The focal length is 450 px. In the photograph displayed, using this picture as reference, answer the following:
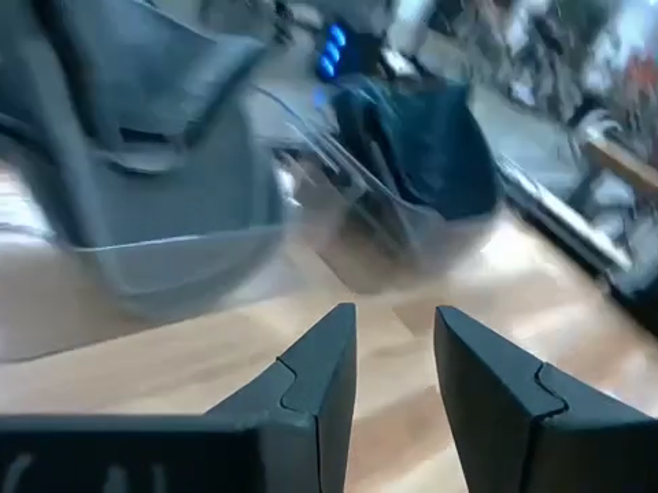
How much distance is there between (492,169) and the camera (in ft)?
1.500

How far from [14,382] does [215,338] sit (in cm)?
11.3

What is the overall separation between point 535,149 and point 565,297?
326.3cm

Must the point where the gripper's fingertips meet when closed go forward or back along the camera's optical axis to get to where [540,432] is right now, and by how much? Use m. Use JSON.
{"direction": "back", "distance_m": 0.052}

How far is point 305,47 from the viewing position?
345.1cm

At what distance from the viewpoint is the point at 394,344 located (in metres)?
0.371

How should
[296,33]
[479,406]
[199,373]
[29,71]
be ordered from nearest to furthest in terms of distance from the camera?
[479,406], [29,71], [199,373], [296,33]

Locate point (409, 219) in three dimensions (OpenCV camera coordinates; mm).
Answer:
(66, -22, 358)

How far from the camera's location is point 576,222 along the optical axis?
719mm

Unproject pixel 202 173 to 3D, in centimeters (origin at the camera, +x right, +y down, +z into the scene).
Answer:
(-9.3, -5.5, 33.8)

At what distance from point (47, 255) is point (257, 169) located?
0.159m

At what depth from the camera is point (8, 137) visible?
27.4 cm

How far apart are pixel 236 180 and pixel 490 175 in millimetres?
264

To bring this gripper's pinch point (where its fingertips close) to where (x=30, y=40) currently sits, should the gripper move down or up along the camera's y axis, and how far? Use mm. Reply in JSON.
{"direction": "up", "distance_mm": 120}

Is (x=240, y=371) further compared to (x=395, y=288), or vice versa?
(x=395, y=288)

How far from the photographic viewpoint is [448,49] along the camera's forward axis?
349.7 centimetres

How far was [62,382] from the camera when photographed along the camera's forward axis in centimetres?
26.0

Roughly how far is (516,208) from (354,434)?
538 mm

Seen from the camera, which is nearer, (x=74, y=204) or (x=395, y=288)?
(x=74, y=204)

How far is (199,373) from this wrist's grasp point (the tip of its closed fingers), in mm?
220

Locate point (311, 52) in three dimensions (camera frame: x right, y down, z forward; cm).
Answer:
(-12.6, -150.4, 346.3)

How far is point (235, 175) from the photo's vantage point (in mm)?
348

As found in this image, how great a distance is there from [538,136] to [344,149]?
3575 mm

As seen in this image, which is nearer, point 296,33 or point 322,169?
point 322,169

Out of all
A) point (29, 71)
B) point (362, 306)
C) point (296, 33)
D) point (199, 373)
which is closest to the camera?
point (29, 71)

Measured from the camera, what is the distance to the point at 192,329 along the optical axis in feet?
1.042

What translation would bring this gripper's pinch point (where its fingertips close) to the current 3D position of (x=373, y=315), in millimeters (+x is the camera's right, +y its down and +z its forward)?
(22, 41, 281)
